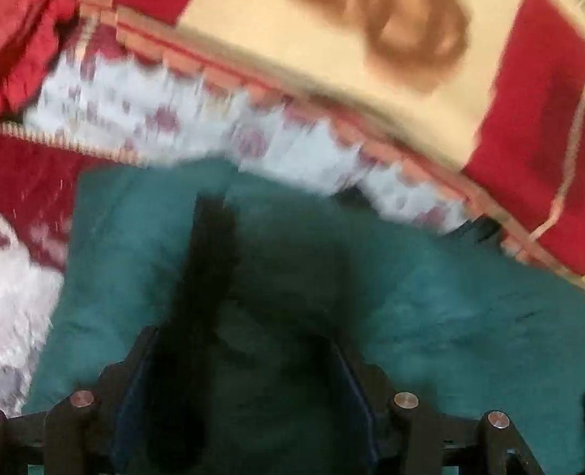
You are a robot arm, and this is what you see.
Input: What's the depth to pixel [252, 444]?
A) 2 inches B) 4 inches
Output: B) 4 inches
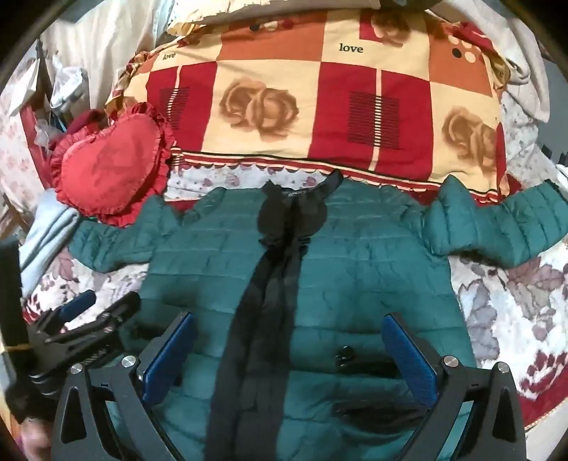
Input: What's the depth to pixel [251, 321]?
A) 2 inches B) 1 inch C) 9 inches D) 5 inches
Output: C) 9 inches
